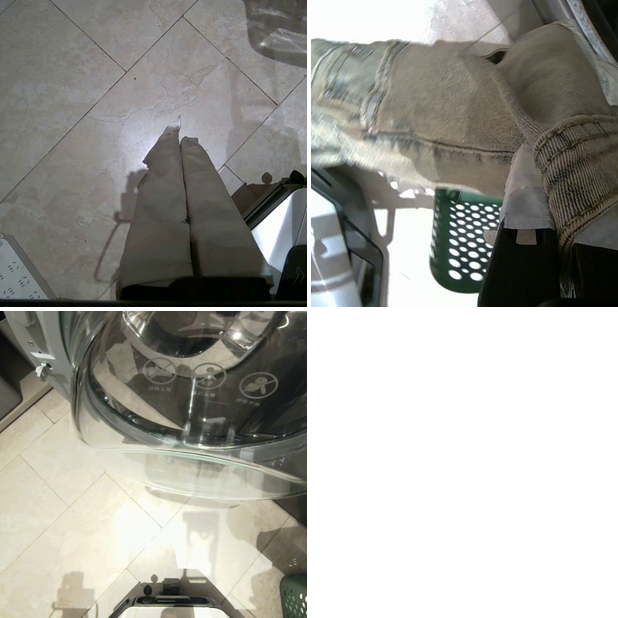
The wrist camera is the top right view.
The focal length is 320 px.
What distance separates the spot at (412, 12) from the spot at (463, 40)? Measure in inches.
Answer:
4.6 inches
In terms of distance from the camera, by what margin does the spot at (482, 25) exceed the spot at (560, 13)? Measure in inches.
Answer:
11.4 inches
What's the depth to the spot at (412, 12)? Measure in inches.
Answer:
27.3 inches
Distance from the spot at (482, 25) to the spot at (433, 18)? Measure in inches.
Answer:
4.1 inches
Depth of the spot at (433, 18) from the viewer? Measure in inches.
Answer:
27.5 inches
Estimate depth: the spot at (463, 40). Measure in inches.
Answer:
28.3 inches
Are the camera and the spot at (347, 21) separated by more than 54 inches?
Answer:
No
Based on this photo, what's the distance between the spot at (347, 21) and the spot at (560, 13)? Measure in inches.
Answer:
17.9 inches
